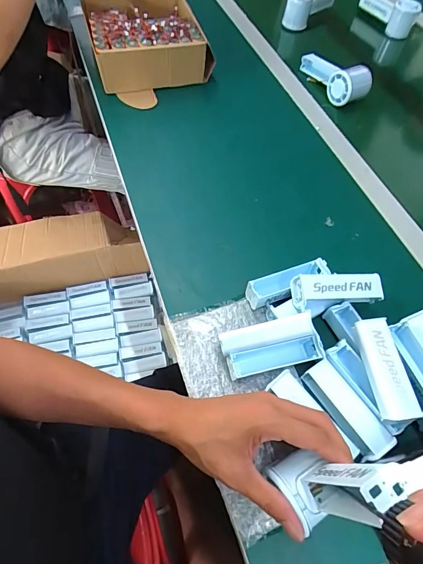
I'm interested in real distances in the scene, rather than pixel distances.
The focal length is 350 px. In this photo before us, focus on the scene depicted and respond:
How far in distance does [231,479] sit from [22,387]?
219 mm

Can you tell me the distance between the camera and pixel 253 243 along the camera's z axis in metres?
0.900

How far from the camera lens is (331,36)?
850mm

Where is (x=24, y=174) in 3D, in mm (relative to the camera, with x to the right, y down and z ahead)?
(-449, -258, 836)

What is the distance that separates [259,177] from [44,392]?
62.0 centimetres

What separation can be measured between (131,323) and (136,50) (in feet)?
1.903

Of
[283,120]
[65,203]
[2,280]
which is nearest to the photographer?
[283,120]

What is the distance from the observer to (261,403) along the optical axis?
0.304 meters

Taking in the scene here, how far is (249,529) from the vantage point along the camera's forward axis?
0.315 m

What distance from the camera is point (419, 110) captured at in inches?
65.16

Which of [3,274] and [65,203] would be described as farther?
[65,203]

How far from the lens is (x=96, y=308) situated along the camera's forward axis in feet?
2.947

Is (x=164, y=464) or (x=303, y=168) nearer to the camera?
(x=164, y=464)

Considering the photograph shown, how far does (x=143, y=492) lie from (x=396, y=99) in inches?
63.34

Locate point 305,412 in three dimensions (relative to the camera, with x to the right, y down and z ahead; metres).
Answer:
(0.082, 0.115, 0.307)

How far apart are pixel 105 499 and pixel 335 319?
0.390 metres

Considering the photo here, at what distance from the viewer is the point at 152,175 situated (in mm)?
776

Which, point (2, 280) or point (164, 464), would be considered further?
point (2, 280)

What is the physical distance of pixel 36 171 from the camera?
83.0cm

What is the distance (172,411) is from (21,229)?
2.613ft

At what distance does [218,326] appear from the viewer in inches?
16.32

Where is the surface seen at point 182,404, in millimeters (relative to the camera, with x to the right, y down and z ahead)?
(-28, 118, 334)

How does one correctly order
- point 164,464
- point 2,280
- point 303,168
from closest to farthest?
point 164,464 → point 303,168 → point 2,280
